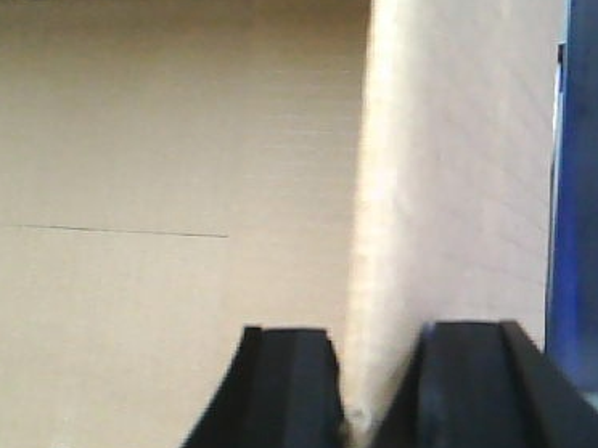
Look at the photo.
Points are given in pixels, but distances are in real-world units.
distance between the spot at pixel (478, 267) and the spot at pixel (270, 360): 5.8cm
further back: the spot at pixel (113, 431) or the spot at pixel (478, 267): the spot at pixel (113, 431)
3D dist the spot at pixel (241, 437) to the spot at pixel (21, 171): 35.3cm
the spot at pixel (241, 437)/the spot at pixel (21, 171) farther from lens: the spot at pixel (21, 171)
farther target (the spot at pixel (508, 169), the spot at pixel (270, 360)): the spot at pixel (508, 169)
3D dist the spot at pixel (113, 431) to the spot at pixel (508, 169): 25.9cm
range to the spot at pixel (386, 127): 10.5cm
